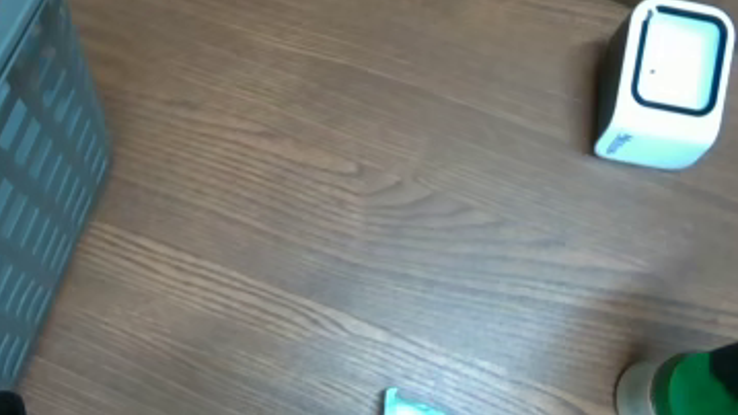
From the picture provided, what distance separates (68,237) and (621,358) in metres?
0.43

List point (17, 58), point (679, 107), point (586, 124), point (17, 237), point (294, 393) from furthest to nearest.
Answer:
point (586, 124) → point (679, 107) → point (294, 393) → point (17, 237) → point (17, 58)

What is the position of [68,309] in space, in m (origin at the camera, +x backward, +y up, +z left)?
(-0.510, -0.078, 0.229)

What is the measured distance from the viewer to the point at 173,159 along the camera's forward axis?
555 mm

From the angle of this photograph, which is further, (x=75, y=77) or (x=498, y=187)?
(x=498, y=187)

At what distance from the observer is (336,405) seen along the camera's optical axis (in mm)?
509

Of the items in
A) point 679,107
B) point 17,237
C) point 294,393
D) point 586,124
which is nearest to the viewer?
point 17,237

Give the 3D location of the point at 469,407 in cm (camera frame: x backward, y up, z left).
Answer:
(-51.8, -15.5, -7.8)

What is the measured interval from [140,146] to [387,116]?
0.21 m

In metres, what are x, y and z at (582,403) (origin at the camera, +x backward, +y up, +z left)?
(-0.528, -0.155, -0.169)

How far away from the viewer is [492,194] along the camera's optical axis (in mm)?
574

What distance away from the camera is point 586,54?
0.63m

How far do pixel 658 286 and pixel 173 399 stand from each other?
15.90 inches

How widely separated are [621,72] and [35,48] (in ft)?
1.43

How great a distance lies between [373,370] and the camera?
1.705 feet

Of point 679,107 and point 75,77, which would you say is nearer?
point 75,77

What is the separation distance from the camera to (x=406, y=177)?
1.873ft

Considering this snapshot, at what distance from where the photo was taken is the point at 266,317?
1.718 feet

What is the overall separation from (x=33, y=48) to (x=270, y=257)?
25.8 cm

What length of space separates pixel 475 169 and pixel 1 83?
389mm

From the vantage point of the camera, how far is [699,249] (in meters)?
0.58

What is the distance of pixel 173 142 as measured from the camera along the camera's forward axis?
558 mm
